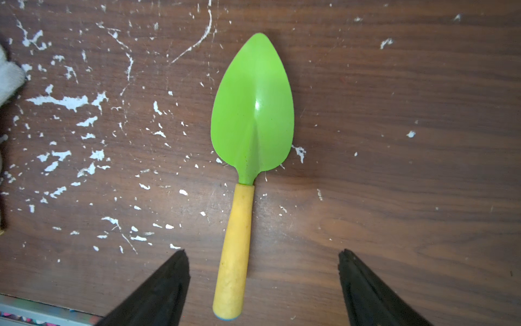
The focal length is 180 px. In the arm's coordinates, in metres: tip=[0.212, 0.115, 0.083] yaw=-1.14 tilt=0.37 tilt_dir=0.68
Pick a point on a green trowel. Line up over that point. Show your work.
Green trowel: pixel (253, 112)
Spot straight below the gripper: (269, 208)
Error right in the image ~ -0.013 m
Error up in the image ~ 0.080 m
Image right, in the arm's axes = (cos(yaw), sin(yaw)) = (cos(-1.14), sin(-1.14)) = (0.418, -0.909)
Image up, in the arm's axes = (-sin(yaw), cos(yaw)) = (0.909, 0.418)
Move = error right * image right + error up * image up = -0.013 * (0.418, -0.909) + 0.080 * (0.909, 0.418) = (0.067, 0.045) m
Goal = tip + move = (0.212, 0.115) + (0.067, 0.045) = (0.279, 0.160) m
Length of the move = sqrt(0.067**2 + 0.045**2) = 0.081 m
Lined up before moving (within 0.02 m)? 0.081 >= 0.02, so no
